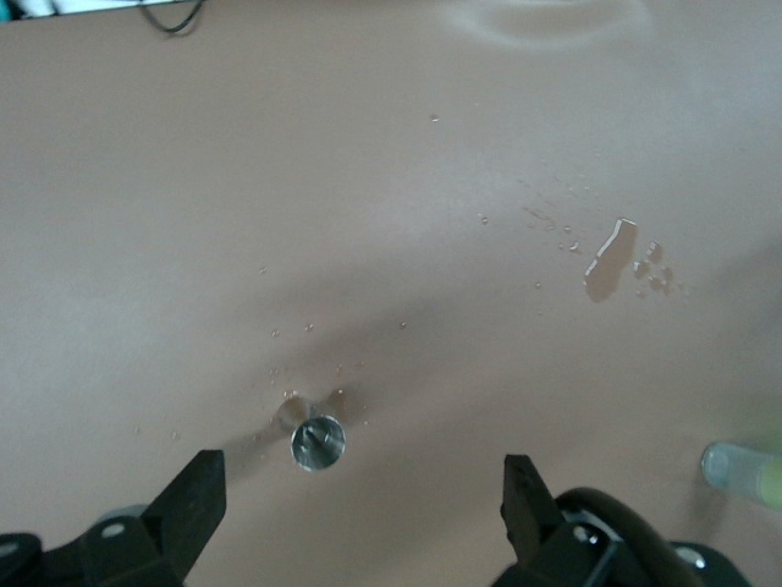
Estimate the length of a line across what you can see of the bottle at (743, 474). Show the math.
True size ~ 6.9 cm
Edge pixels: (739, 494), (749, 448)
Size in the image = sqrt((749 - 739)**2 + (494 - 448)**2) = 47 px
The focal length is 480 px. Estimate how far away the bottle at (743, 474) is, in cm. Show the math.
Depth = focal length * true size / size in the image = 480 * 6.9 / 47 = 70.5 cm
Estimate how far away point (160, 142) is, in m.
0.477
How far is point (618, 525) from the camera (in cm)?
12.7
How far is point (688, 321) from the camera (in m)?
0.738
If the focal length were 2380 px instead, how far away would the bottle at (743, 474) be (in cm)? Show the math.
Depth = focal length * true size / size in the image = 2380 * 6.9 / 47 = 349.4 cm
